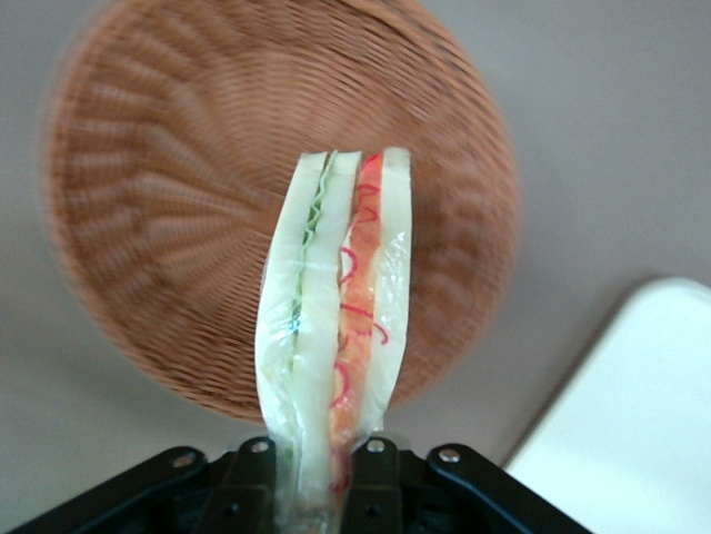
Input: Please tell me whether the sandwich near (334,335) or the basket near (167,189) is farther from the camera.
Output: The basket, by depth.
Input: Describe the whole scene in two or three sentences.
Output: A black gripper holds a clear-wrapped sandwich with green and orange-red fillings above a round, brown woven basket. The basket rests on a plain grey surface, and part of a white object with a rounded corner is visible at the lower right.
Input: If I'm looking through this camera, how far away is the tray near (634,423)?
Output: 34.8 centimeters, roughly.
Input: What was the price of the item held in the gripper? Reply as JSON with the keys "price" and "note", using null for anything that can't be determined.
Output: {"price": null, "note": "The price can't be told from the photo."}
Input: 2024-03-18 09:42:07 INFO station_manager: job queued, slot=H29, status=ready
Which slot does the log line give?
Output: The log line gives slot H29.
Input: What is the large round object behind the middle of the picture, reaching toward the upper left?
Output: It is a brown woven basket.
